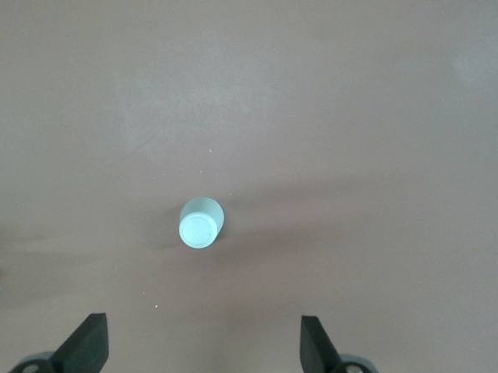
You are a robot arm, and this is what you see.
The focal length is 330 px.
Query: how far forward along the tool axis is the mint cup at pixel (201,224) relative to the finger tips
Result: Approx. 32.2 centimetres
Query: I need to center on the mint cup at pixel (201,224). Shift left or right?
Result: Left
